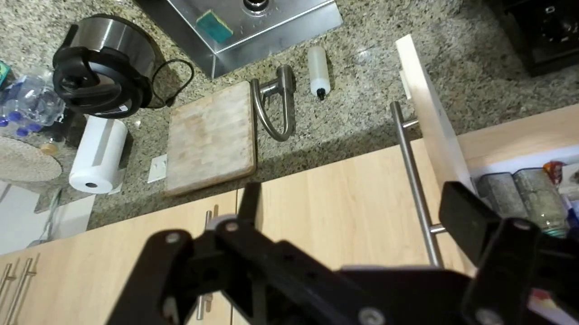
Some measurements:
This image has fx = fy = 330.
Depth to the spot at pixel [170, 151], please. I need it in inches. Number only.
49.1
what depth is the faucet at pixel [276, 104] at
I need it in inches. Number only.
47.1
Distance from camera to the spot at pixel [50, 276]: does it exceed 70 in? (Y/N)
N.
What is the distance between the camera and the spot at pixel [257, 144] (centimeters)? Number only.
116.5
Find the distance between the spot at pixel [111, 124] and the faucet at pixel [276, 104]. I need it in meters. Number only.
0.682
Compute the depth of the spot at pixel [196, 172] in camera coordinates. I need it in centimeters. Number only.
115.0
